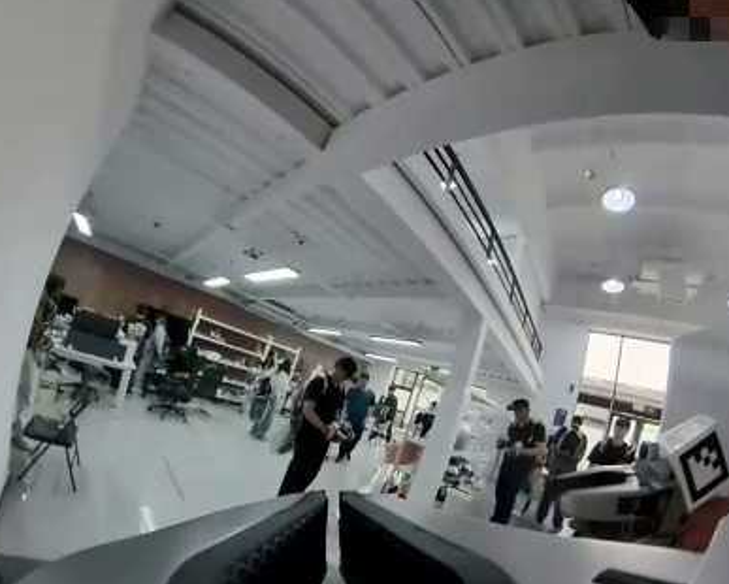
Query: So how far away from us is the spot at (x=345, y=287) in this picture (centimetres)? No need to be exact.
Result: 438 cm.
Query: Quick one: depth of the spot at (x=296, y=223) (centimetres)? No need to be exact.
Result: 304 cm.
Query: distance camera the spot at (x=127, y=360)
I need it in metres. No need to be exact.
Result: 2.99 m.
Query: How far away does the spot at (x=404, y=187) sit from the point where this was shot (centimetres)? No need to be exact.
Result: 206 cm.
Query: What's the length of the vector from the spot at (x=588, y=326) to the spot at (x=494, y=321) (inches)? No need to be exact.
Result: 206 in.
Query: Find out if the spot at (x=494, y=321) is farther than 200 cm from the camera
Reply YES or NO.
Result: YES.
